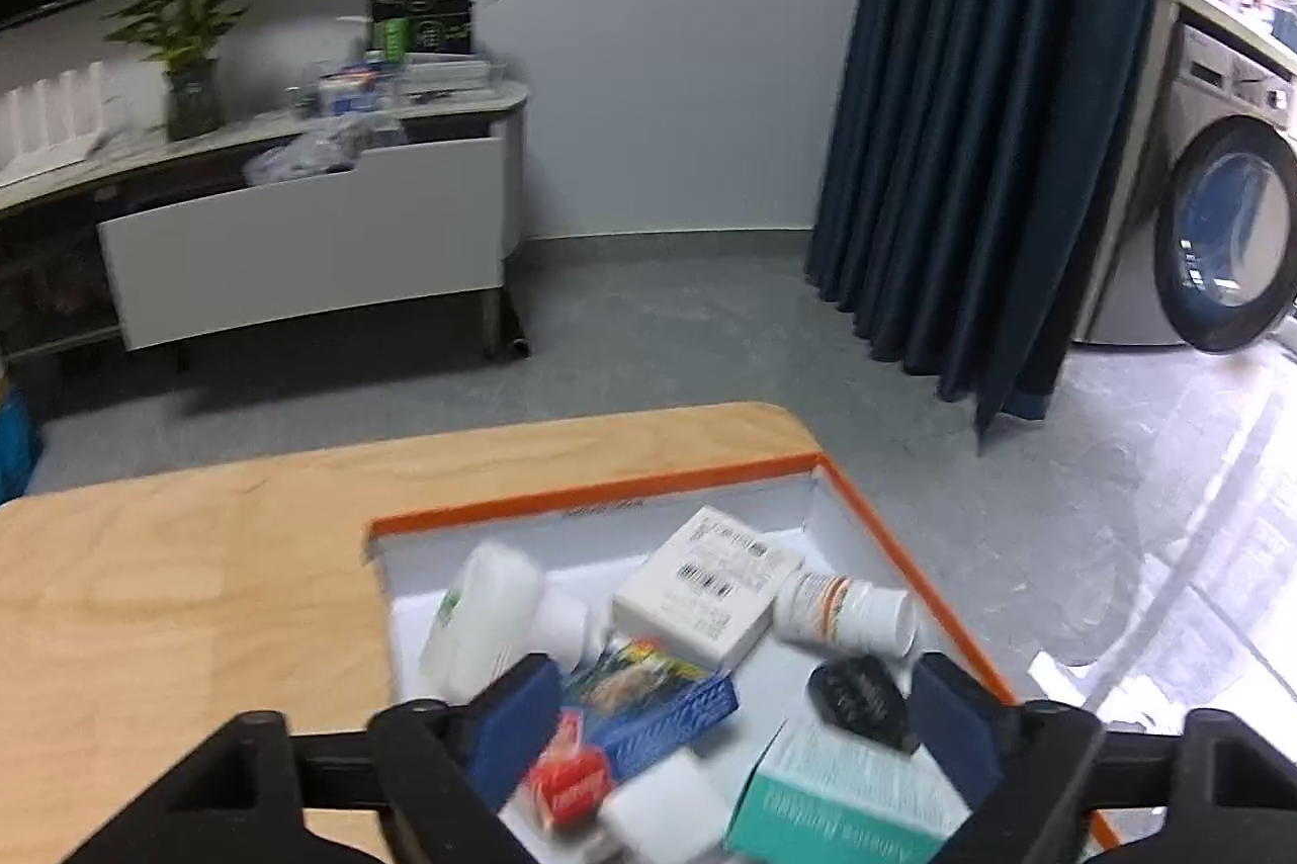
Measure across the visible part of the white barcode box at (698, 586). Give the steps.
Physical size ≈ 6.3 cm
Edges: (648, 558), (770, 626)
Size in pixels = √((770 - 648)² + (626 - 558)²) = 140 px
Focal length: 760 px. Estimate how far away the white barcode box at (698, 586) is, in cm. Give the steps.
Distance from the camera = focal length · physical size / size in pixels = 760 · 6.3 / 140 = 34.2 cm
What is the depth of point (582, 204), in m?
1.53
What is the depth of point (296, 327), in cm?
127.4
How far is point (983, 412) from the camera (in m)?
1.22
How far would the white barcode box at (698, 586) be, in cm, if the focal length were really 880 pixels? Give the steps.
Distance from the camera = focal length · physical size / size in pixels = 880 · 6.3 / 140 = 39.6 cm
